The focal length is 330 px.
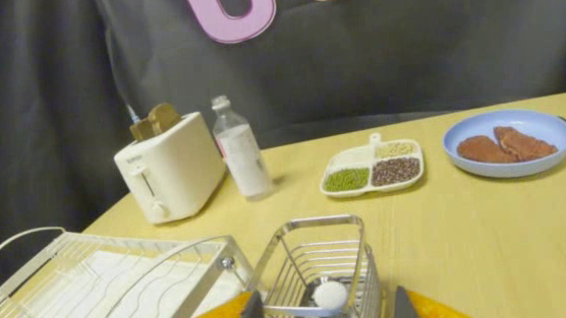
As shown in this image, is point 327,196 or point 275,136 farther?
point 275,136

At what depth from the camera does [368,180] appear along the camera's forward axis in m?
0.464

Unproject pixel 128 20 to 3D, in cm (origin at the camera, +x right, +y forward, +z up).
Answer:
(-53.5, 94.5, 52.7)

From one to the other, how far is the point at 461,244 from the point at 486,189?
110 mm

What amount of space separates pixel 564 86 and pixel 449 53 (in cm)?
29.3

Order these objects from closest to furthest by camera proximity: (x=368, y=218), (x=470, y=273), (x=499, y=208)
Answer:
(x=470, y=273) → (x=499, y=208) → (x=368, y=218)

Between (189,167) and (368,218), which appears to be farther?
(189,167)

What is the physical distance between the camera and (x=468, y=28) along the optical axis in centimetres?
60.3

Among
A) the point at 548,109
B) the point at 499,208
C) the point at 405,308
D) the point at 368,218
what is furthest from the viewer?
the point at 548,109

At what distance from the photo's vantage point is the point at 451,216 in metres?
0.339

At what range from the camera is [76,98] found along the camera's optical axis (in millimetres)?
929

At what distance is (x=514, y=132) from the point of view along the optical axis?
1.382ft

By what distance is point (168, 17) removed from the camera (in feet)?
2.927

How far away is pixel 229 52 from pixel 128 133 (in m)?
0.495

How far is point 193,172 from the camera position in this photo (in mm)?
592

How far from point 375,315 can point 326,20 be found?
73.2 cm

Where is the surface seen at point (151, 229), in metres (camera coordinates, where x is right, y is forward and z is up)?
(-0.261, 0.604, -0.153)

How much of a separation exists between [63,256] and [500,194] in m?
0.765

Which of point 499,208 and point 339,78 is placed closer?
point 499,208

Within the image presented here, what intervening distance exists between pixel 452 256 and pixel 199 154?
490mm

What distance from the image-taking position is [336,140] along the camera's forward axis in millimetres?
683

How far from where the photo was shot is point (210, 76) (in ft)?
3.059

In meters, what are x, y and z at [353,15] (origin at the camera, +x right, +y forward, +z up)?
(0.155, 0.705, 0.389)
